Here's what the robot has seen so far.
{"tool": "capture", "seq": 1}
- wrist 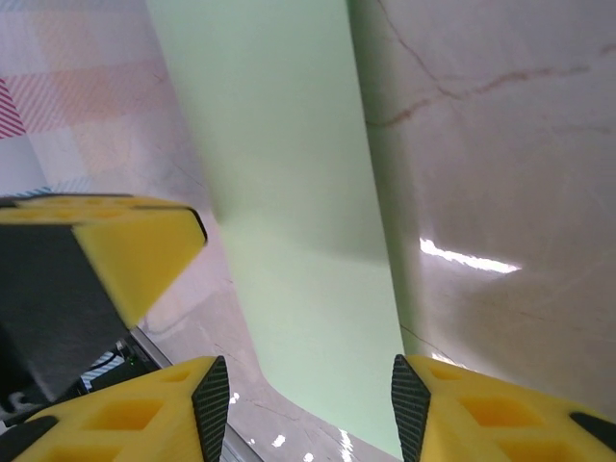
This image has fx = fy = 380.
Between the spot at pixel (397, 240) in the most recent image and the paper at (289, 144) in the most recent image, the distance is 4.5 centimeters.
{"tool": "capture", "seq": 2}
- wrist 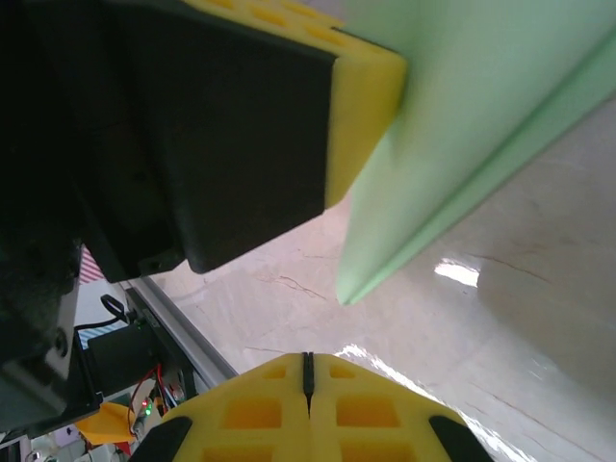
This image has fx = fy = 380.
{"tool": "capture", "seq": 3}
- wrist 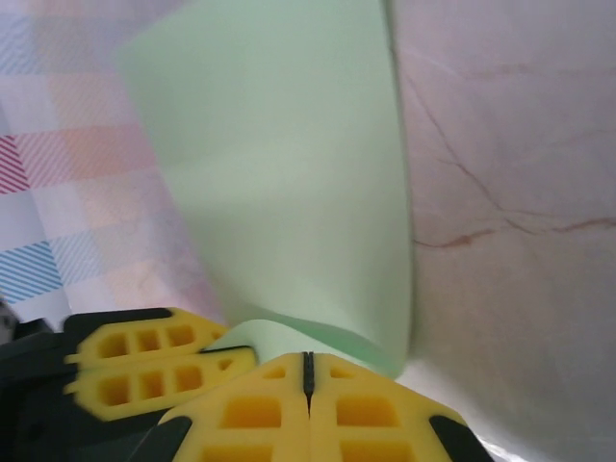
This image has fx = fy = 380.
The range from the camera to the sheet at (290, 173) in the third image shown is 11.0 centimeters.
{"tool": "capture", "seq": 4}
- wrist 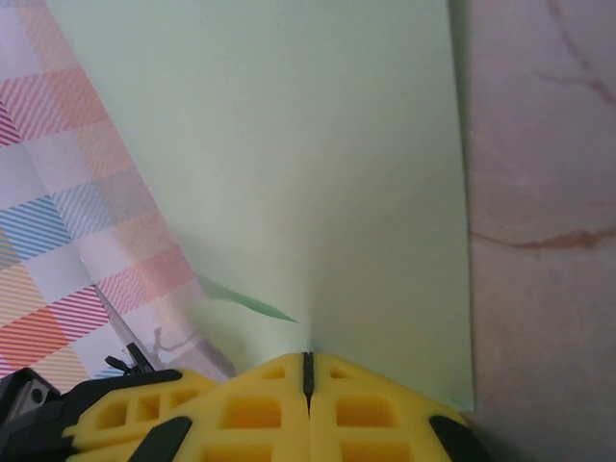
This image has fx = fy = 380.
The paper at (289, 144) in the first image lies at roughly 11.8 centimeters from the camera.
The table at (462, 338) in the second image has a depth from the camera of 10.5 centimeters.
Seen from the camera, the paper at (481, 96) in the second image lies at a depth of 8.6 centimeters.
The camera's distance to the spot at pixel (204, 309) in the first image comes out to 23.9 centimeters.
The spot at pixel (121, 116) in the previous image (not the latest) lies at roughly 19.7 centimeters from the camera.
